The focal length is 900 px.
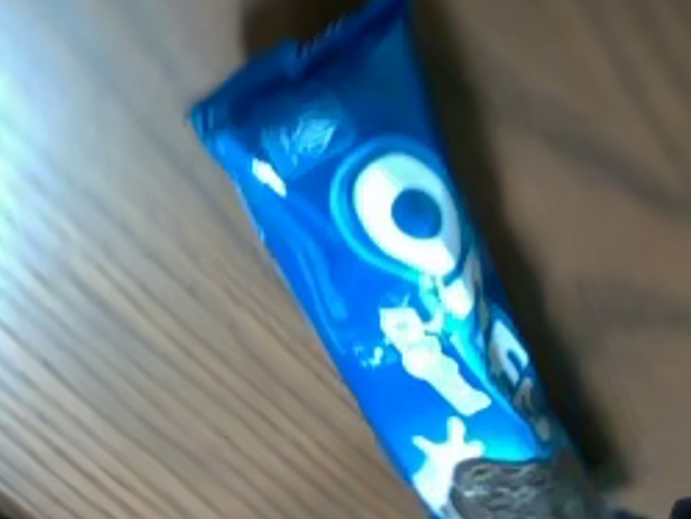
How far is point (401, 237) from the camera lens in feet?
0.624

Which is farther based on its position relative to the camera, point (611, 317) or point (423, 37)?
point (611, 317)

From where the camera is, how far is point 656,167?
24.1 cm

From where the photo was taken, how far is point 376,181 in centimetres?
18.5

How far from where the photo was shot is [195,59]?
8.11 inches

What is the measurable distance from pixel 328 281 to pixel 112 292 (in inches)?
2.52

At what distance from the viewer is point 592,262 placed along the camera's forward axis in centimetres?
25.0

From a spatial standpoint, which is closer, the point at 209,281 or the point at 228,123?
the point at 228,123

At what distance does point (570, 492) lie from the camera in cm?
23.0

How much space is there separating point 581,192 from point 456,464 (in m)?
0.076

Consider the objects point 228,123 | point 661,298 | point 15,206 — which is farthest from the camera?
point 661,298

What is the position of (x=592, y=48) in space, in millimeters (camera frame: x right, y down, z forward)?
(58, -51, 223)

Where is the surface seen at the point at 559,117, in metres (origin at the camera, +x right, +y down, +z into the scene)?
(0.052, -0.035, 0.229)

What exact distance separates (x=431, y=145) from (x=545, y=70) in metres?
0.050

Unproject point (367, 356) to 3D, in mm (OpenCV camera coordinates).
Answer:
(4, 22, 208)

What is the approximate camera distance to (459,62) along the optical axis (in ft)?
0.717

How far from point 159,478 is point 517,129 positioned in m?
0.137

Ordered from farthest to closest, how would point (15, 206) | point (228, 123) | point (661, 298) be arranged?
point (661, 298)
point (15, 206)
point (228, 123)

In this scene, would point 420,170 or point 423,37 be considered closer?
point 420,170

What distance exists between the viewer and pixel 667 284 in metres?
0.257

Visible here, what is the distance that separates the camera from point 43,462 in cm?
24.7

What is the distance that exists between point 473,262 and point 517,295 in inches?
2.08

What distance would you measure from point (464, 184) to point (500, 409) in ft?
0.189
